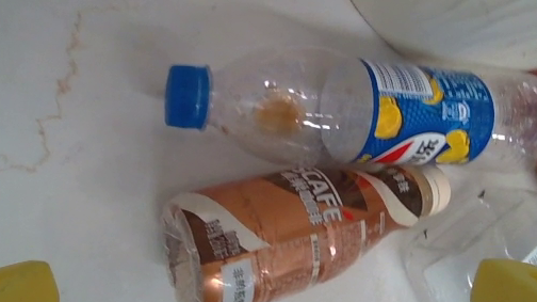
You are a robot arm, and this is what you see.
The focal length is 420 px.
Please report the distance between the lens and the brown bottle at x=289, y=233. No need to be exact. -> 18 centimetres.
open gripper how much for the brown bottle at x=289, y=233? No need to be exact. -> 5 centimetres.
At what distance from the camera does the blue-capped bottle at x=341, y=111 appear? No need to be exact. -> 21 centimetres.
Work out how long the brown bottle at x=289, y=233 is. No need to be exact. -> 16 centimetres.
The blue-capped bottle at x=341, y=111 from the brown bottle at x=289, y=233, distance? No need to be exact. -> 6 centimetres.
